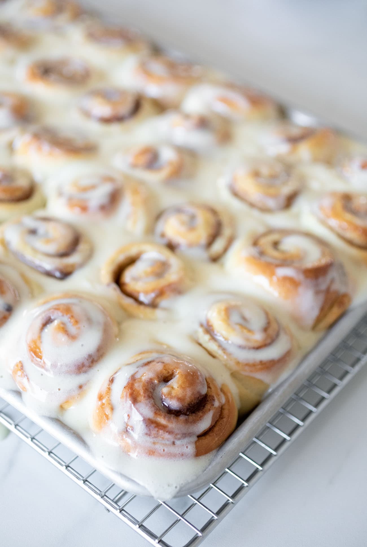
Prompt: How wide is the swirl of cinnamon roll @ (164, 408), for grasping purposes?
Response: 70 mm

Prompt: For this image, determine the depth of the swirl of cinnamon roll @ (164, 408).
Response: 433 mm

